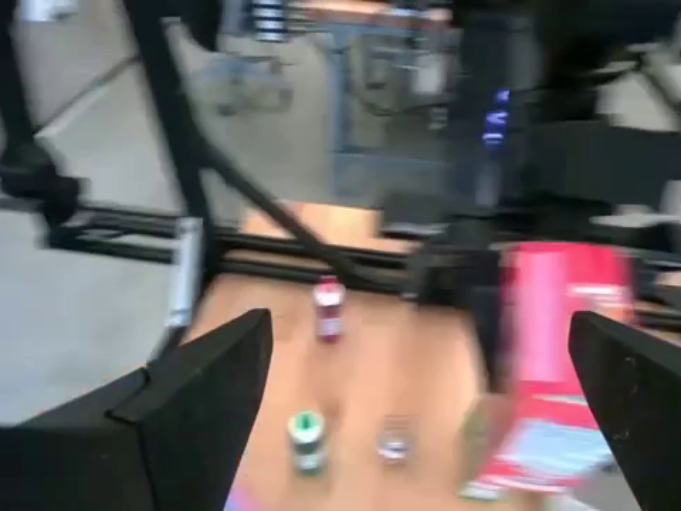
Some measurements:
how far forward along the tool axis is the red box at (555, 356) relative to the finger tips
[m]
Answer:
Approx. 0.042m.
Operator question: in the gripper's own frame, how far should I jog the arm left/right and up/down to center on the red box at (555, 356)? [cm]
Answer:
Go 5.0cm to the right and 3.5cm down.
